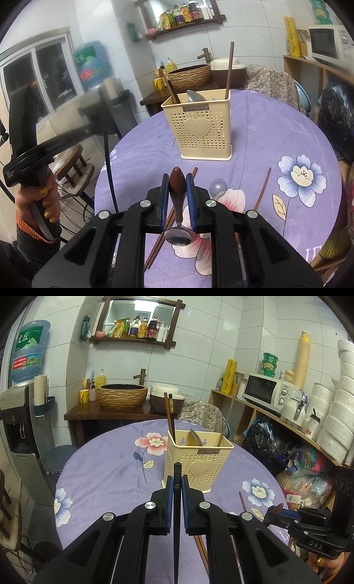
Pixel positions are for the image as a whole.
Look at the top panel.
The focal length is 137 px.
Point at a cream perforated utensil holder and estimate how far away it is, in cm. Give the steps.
Pixel: (205, 130)
Edges: (170, 126), (230, 124)
Span in the image = √((230 - 170)² + (126 - 124)²) = 60 px
Real span ≈ 13.0 cm
Distance = focal length × real span / span in the image = 137 × 13.0 / 60 = 29.7 cm
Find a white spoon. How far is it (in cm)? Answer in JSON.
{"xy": [218, 186], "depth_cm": 24.4}
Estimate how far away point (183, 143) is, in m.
0.329
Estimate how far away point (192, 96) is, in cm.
28.3
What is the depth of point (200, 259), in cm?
15.6
